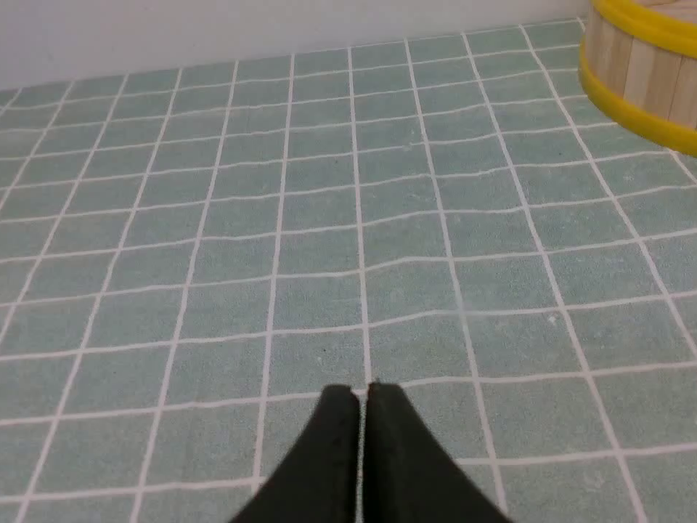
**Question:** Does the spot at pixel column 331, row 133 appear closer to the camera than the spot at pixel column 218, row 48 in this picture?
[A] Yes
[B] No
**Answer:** [A]

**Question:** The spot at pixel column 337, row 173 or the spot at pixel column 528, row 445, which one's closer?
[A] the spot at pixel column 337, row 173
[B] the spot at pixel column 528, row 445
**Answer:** [B]

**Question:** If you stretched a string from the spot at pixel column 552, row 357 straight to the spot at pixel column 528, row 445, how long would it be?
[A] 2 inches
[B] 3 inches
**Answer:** [A]

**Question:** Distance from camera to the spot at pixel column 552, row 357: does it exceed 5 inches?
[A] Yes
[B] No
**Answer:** [A]

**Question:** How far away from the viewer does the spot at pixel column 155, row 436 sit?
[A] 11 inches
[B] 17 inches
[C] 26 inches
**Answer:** [A]

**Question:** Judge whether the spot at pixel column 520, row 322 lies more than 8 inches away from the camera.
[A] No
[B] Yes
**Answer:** [B]

